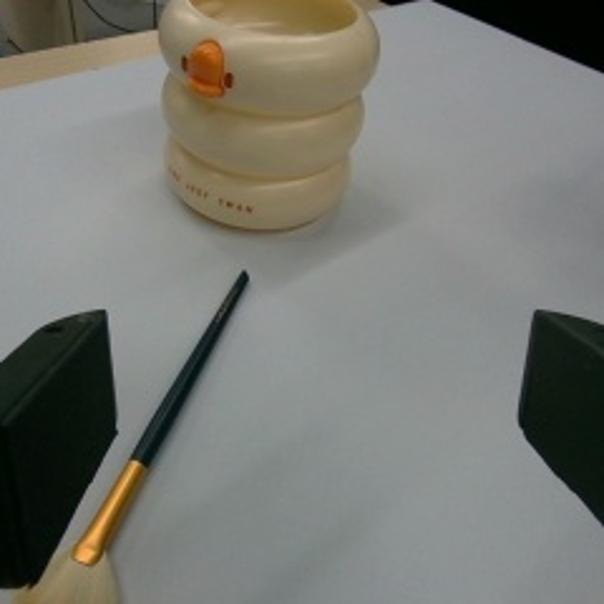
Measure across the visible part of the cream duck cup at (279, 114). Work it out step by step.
True size ≈ 9.5 cm
Opposite edges: (164, 114), (363, 114)
Size in pixels = 363 - 164 = 199 px
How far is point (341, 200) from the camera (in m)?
0.314
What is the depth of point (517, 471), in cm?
20.3
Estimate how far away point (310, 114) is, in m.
0.239
